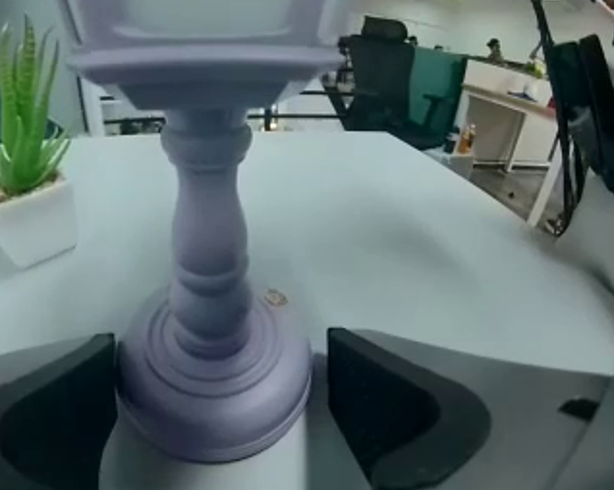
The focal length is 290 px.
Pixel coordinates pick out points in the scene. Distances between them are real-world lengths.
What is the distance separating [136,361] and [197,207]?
60 millimetres

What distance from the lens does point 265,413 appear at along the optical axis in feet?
0.288

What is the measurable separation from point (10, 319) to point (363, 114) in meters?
2.181

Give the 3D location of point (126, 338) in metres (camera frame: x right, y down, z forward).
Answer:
(-0.063, 0.037, 0.092)

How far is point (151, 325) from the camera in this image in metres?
0.095

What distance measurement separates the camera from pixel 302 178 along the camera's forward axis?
272mm

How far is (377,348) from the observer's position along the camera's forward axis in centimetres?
8.4

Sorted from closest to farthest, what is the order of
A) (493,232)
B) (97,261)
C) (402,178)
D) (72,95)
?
(97,261) < (493,232) < (402,178) < (72,95)

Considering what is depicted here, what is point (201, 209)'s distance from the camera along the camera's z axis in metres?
0.070

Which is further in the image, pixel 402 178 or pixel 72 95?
pixel 72 95

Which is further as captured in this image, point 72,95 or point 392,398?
point 72,95

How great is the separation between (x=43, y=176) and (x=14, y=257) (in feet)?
0.167

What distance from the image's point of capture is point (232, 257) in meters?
0.073

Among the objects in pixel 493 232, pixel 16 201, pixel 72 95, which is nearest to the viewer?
pixel 16 201

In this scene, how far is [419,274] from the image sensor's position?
0.184 meters

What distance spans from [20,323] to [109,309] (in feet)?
0.151

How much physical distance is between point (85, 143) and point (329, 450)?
0.397m

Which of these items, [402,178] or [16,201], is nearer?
[16,201]

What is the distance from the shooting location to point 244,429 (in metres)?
0.083

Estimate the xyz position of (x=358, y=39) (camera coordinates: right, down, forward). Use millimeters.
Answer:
(420, -1375, 1722)

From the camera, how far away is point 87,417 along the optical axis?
2.37 inches

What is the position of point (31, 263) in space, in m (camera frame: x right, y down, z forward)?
(-0.157, 0.018, 0.123)

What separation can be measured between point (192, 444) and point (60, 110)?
207.4 cm
